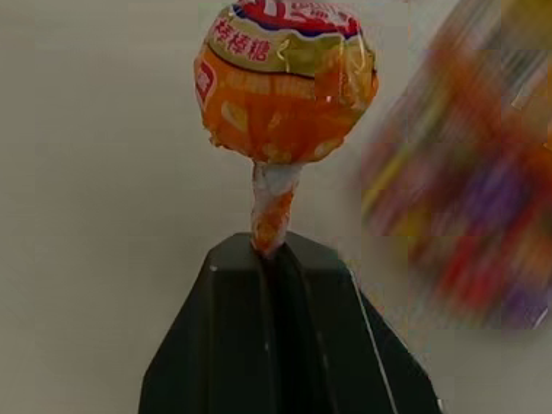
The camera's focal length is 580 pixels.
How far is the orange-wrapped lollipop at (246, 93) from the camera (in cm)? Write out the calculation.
True size: about 2.5 cm
Edge pixels: (196, 61), (333, 151)
Size in the image = sqrt((333 - 196)^2 + (151 - 61)^2) = 164 px
Distance = focal length * true size / size in the image = 580 * 2.5 / 164 = 8.8 cm
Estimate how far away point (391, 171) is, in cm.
25.3
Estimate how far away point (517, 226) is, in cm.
21.6
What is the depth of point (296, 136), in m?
0.08
